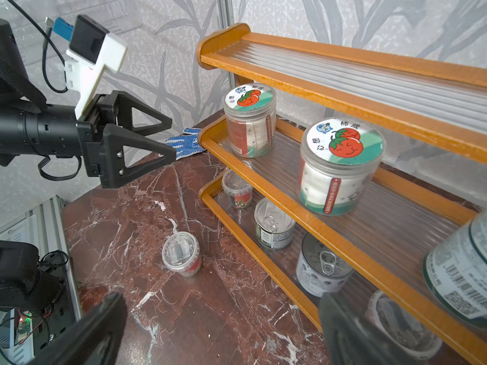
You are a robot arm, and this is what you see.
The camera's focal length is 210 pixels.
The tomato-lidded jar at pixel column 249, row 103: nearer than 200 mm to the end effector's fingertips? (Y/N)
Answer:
N
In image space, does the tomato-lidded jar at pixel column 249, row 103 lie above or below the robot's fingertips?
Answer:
above
